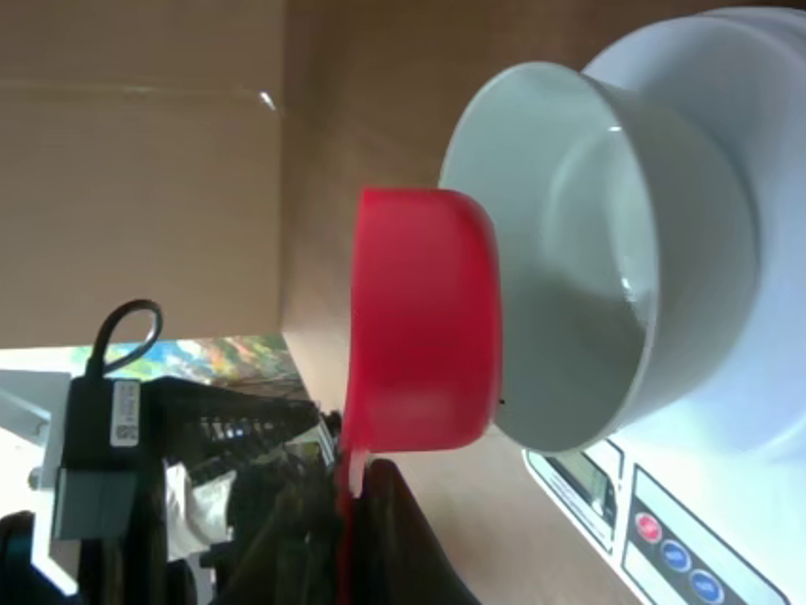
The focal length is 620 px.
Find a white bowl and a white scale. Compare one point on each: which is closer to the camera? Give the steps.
White bowl: at (605, 188), depth: about 21.8 cm
White scale: at (732, 499), depth: about 19.5 cm
Compare the depths: 19.5 < 21.8
Closer to the camera: white scale
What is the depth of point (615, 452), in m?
0.248
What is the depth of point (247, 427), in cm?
30.6
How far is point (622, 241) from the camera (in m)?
0.212
